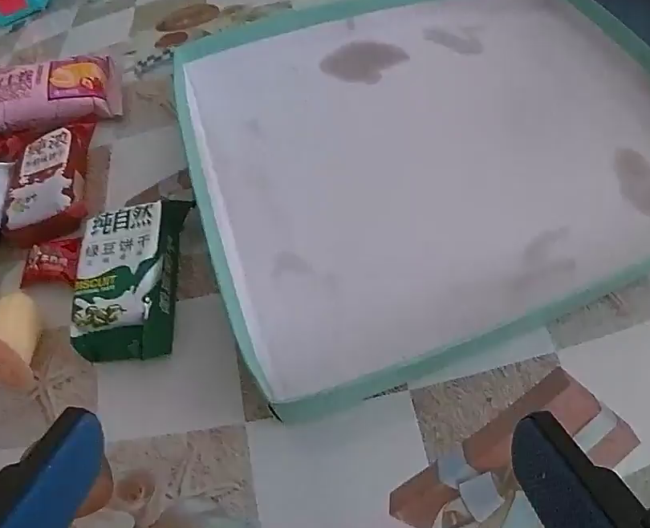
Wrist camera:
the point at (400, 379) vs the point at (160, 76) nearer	The point at (400, 379)
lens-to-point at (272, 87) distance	28.3 centimeters
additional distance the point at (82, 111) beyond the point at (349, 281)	6.3 centimeters
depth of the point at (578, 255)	20.9 centimeters
